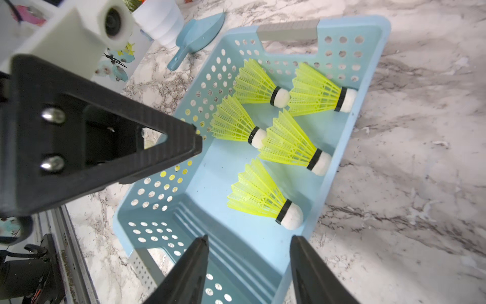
If I want the fingers aimed exactly at the shuttlecock seen at (255,89), how do I shift them without going forward?
1: right 1 cm / up 5 cm
2: right 1 cm / down 5 cm
-> 1
What's the along-axis gap between the gripper tips and the shuttlecock seen at (255,89)?
1: 20 cm
2: 28 cm
-> 1
